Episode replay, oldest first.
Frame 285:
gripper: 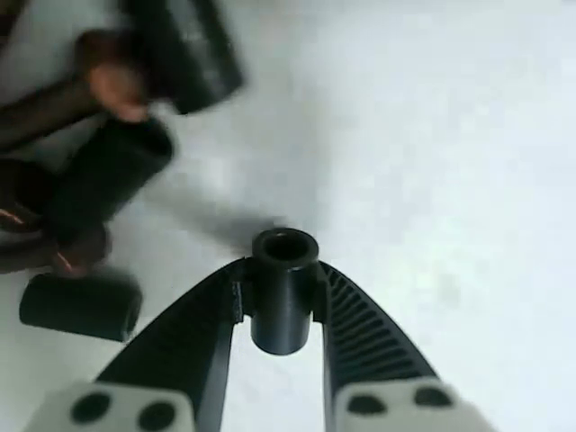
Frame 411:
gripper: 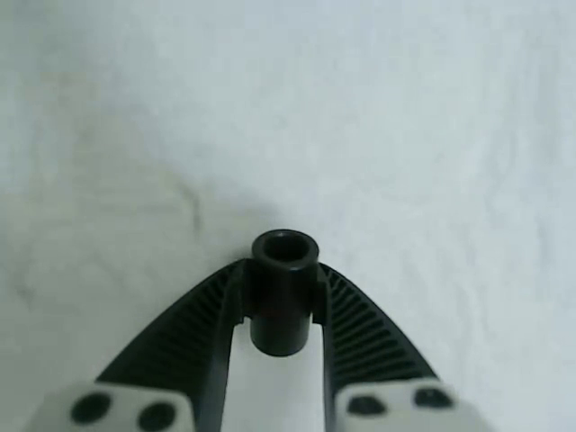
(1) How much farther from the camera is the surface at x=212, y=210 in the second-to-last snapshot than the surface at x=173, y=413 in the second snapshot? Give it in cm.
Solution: 5 cm
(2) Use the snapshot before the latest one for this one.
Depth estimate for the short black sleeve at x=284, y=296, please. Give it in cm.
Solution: 11 cm
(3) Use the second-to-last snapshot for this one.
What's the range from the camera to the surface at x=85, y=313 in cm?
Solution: 13 cm
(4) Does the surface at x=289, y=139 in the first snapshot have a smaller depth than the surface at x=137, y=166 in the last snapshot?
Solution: Yep
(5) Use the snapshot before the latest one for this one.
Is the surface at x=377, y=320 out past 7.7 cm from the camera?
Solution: Yep
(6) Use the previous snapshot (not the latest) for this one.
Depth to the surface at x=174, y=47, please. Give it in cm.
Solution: 8 cm
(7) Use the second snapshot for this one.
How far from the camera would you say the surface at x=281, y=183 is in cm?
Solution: 13 cm
